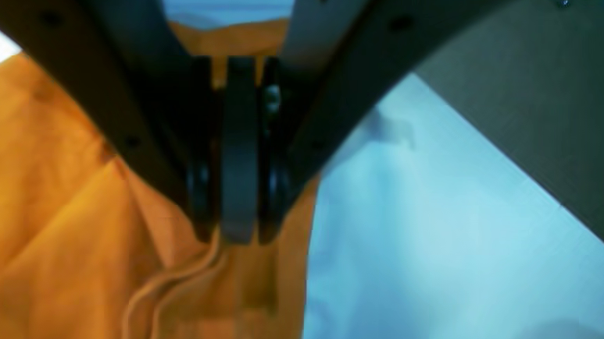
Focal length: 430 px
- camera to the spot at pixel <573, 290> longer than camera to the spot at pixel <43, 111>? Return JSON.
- {"estimate": true}
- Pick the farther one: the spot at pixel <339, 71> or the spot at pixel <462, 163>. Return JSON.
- {"estimate": "spot at pixel <462, 163>"}
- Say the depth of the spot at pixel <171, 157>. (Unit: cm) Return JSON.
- {"estimate_cm": 8.5}
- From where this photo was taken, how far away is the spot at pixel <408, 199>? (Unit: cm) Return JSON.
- {"estimate_cm": 21.5}
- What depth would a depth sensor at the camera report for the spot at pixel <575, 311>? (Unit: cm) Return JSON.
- {"estimate_cm": 24.2}
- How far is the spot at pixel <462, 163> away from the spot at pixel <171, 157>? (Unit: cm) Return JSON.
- {"estimate_cm": 18.6}
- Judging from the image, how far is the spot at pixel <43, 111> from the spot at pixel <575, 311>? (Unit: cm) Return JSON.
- {"estimate_cm": 26.8}
